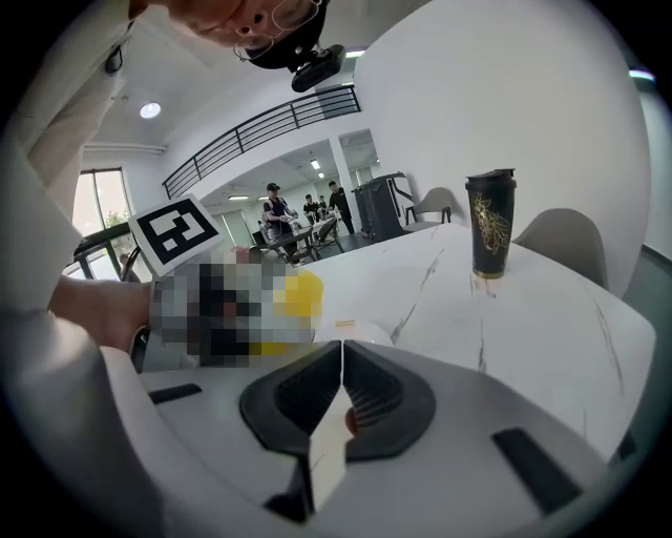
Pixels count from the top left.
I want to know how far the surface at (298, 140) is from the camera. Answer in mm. 2980 mm
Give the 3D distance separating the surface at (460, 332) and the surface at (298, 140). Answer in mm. 4203 mm
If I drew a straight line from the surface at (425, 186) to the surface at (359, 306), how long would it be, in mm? 2214 mm
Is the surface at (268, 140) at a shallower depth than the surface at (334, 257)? nope
